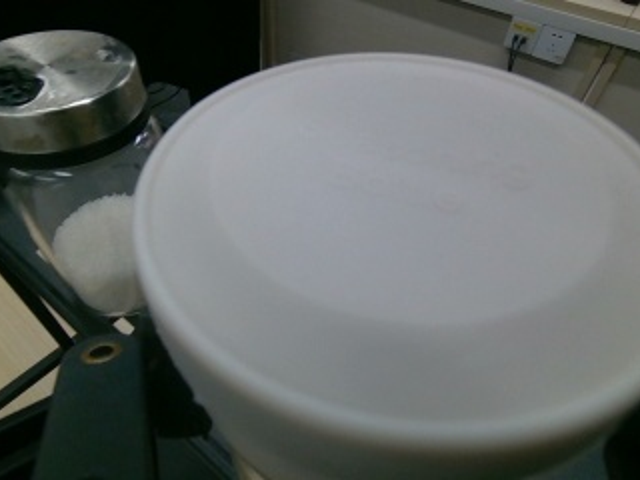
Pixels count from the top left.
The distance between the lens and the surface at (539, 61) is 1.34 metres.
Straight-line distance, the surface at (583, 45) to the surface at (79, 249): 1.50 metres.
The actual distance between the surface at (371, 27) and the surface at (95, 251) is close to 1.56 metres.
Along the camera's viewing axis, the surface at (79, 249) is 0.16 metres out.
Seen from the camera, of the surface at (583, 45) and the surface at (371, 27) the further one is the surface at (371, 27).
